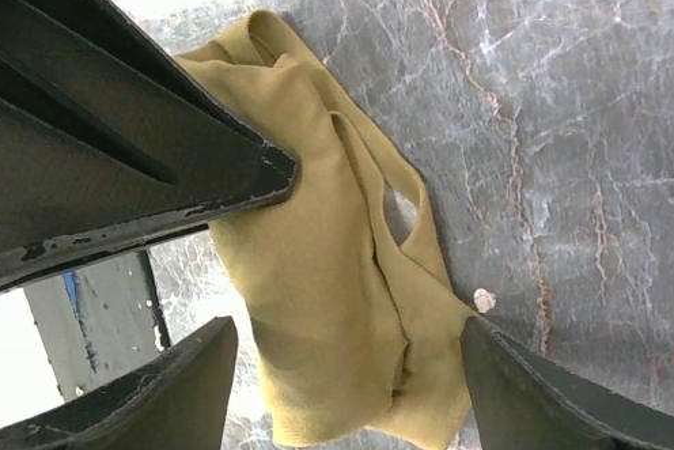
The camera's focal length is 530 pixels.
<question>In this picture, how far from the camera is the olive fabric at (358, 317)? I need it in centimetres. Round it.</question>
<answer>Roughly 15 cm</answer>
